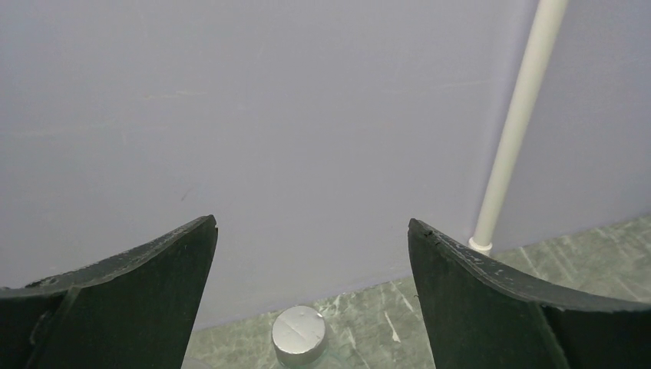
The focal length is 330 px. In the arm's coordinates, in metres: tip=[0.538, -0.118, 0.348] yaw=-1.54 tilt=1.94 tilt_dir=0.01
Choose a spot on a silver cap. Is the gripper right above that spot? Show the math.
Silver cap: pixel (299, 335)
Going straight down, the gripper lands at: (322, 342)
Gap right in the image: about -0.014 m
Gap up in the image: about 0.004 m
Image right, in the arm's axes = (cos(yaw), sin(yaw)) = (cos(-1.54), sin(-1.54)) = (0.031, -1.000)
Image up, in the arm's axes = (-sin(yaw), cos(yaw)) = (1.000, 0.031)
Move = gap right * image right + gap up * image up = -0.014 * (0.031, -1.000) + 0.004 * (1.000, 0.031) = (0.004, 0.014) m
Goal = tip + move = (0.538, -0.118) + (0.004, 0.014) = (0.542, -0.104) m
Distance to move = sqrt(0.004^2 + 0.014^2) = 0.015 m
Lined up (within 0.02 m)? 0.015 < 0.02, so yes
